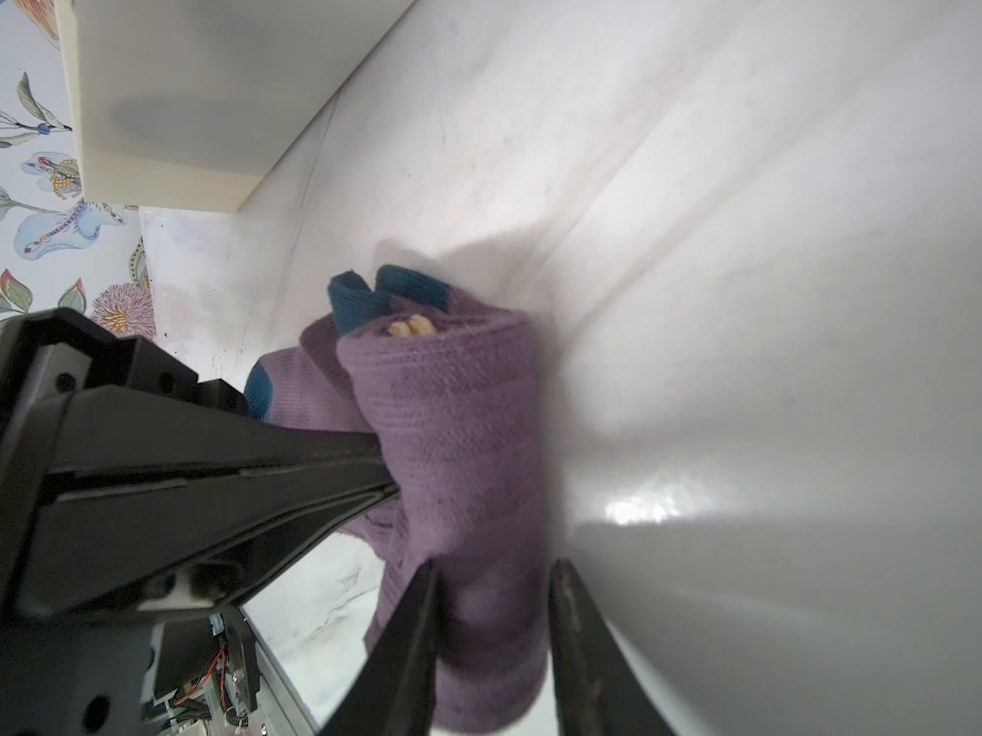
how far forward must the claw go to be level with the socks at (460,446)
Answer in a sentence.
Counting only the direction the gripper points, the socks at (460,446) is ahead of the jaw tips by 0.7 centimeters.
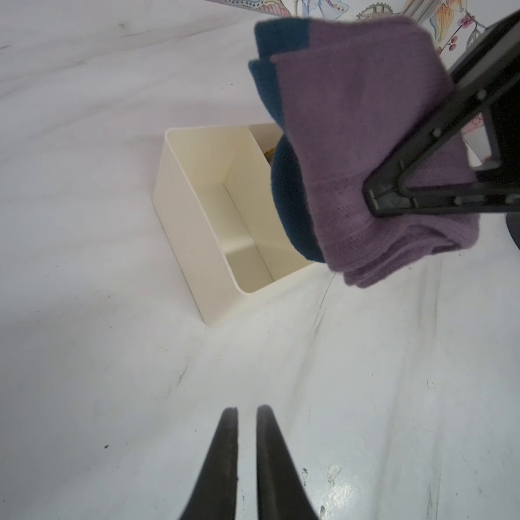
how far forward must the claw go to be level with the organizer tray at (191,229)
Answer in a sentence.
Counting only the direction the gripper points, the organizer tray at (191,229) is ahead of the jaw tips by 12.0 centimeters.
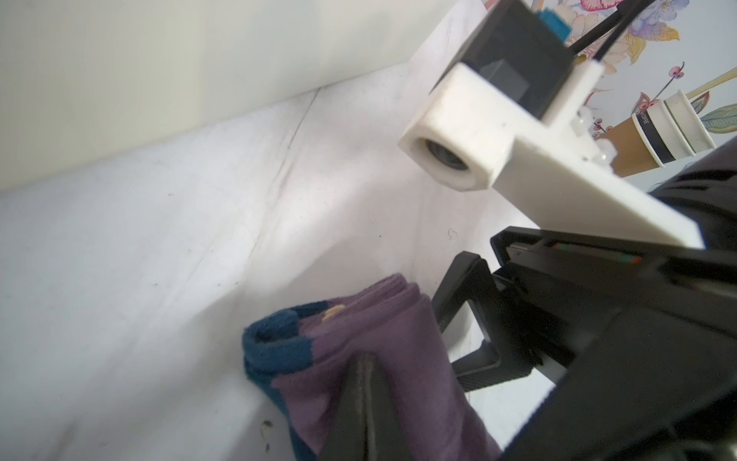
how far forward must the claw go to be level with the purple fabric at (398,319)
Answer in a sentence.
Counting only the direction the gripper points, the purple fabric at (398,319) is ahead of the jaw tips by 1.1 centimeters.
